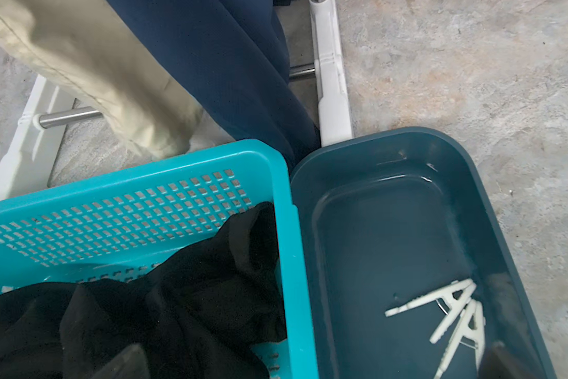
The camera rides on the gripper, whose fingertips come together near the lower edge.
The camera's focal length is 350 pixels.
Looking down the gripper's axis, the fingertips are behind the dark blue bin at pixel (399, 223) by 0.221 m.
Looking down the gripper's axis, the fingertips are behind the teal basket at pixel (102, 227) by 0.218 m.
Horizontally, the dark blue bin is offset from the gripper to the right.
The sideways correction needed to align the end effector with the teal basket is 0.217 m to the left.
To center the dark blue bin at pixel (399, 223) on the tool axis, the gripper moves 0.074 m to the right and 0.109 m down.
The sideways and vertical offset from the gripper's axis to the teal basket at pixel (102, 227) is 0.217 m to the left and 0.113 m down.
